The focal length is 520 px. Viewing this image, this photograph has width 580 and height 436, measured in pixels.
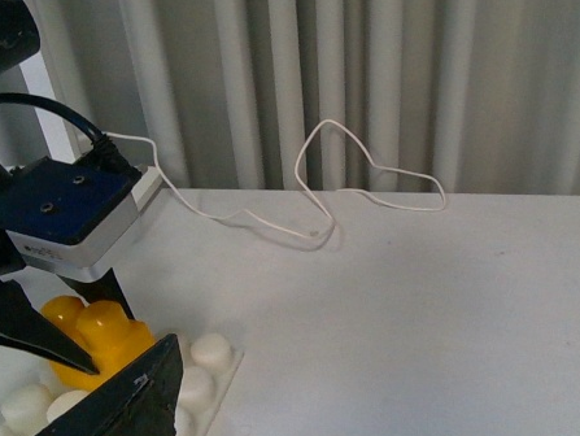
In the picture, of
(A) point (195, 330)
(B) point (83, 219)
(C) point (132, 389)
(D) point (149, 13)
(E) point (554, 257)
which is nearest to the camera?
(C) point (132, 389)

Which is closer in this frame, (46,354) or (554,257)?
(46,354)

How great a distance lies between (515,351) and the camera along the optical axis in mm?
358

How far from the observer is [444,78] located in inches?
21.30

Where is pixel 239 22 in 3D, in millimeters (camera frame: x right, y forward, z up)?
(-52, 555, 205)

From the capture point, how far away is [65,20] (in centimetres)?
59.6

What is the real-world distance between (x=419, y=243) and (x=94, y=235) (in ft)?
1.10

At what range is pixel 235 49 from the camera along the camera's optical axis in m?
0.57

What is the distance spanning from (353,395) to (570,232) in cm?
29.8

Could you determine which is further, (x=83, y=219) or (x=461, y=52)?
(x=461, y=52)

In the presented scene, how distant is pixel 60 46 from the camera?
593mm

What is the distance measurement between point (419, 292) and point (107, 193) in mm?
275

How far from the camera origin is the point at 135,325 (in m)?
0.32

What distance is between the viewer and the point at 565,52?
522 mm

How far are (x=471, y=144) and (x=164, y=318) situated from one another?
0.38 meters

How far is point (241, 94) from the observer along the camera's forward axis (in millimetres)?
592

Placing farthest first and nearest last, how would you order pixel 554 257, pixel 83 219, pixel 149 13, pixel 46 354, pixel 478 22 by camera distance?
pixel 149 13 > pixel 478 22 > pixel 554 257 > pixel 46 354 > pixel 83 219

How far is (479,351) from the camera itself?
1.185 feet

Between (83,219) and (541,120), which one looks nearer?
(83,219)

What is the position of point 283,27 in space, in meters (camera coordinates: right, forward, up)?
(-0.006, 0.538, 0.195)

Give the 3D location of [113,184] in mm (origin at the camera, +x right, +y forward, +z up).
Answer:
(-80, 246, 15)

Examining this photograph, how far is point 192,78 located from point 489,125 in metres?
0.35

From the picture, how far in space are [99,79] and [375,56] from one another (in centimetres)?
33.0
